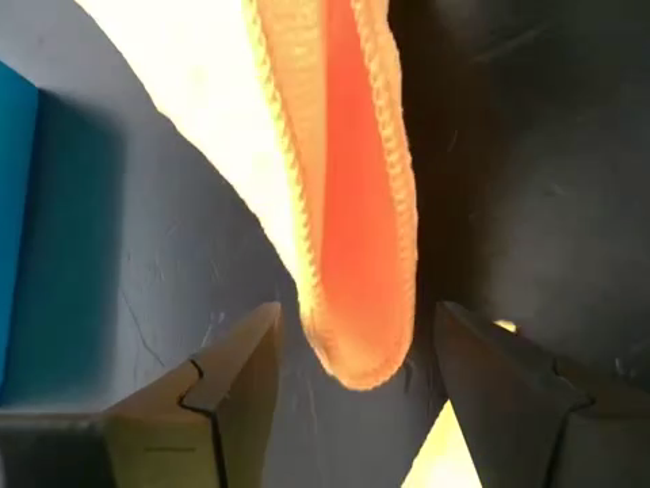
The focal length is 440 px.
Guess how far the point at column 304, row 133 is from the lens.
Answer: 9.2 centimeters.
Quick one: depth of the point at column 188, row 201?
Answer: 21.9 centimeters.
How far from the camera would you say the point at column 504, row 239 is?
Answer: 14.3 centimeters.
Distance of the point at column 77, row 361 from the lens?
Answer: 23.3 centimeters.
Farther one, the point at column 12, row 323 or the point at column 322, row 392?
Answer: The point at column 12, row 323.
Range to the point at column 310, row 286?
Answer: 9.8 centimeters.
